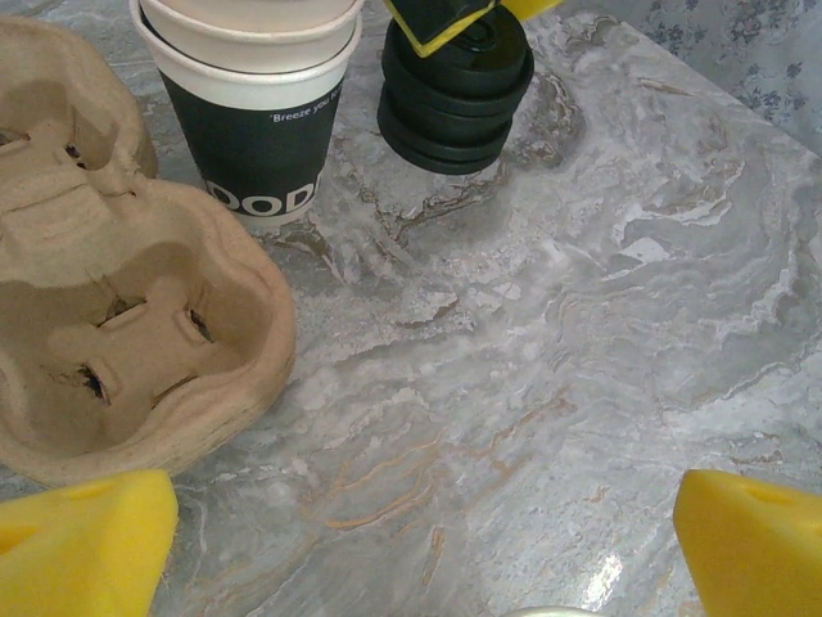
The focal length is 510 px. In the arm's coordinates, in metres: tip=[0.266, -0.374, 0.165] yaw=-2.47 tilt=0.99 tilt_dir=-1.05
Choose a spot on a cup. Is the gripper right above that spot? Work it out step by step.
Cup: pixel (280, 50)
Going straight down, the gripper lands at: (351, 558)
Offset right in the picture ≈ -0.048 m
Offset up in the picture ≈ 0.153 m
Picture right, in the arm's axes = (cos(yaw), sin(yaw)) = (cos(-2.47), sin(-2.47)) = (-0.783, -0.622)
Picture up, in the arm's axes = (-sin(yaw), cos(yaw)) = (0.622, -0.783)
Move = offset right · picture right + offset up · picture up = -0.048 · (-0.783, -0.622) + 0.153 · (0.622, -0.783) = (0.133, -0.090) m
New position = tip + move = (0.266, -0.374) + (0.133, -0.090) = (0.399, -0.464) m
Distance to move = √(0.133² + (-0.090)²) = 0.161 m
Lined up (within 0.02 m)? 0.161 ≥ 0.02, so no
